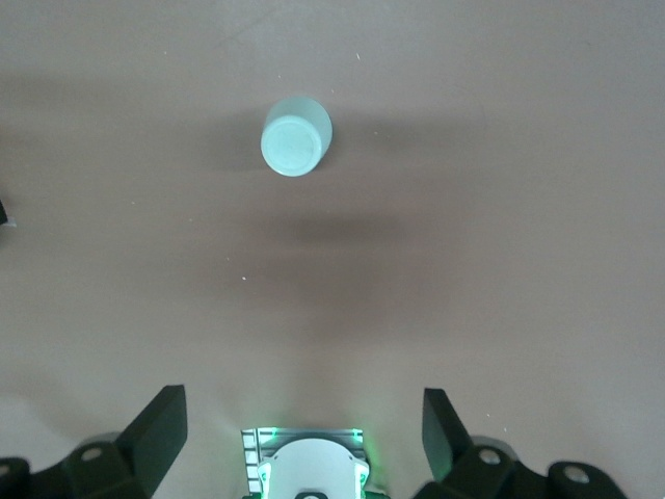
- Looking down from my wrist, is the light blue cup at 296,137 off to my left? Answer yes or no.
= Yes
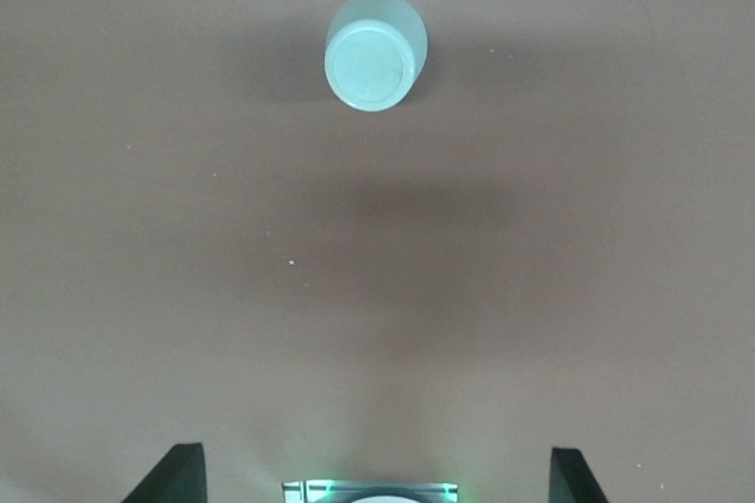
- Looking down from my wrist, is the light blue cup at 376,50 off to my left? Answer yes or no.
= Yes
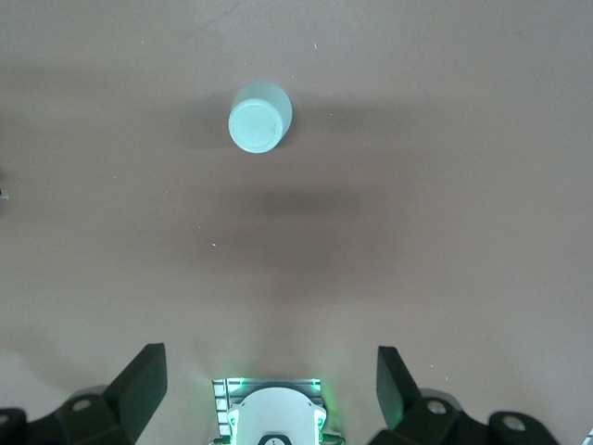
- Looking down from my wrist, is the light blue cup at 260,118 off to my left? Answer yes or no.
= Yes
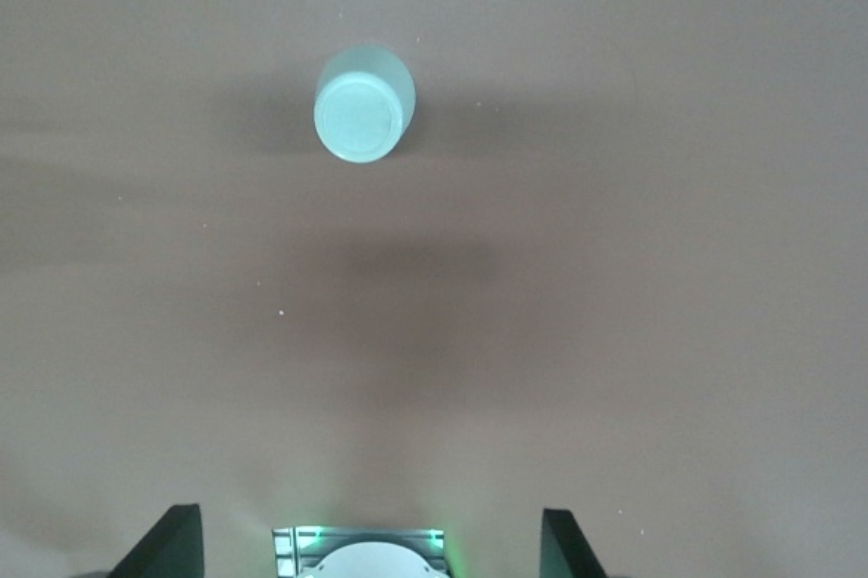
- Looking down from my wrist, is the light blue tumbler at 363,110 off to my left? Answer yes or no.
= Yes
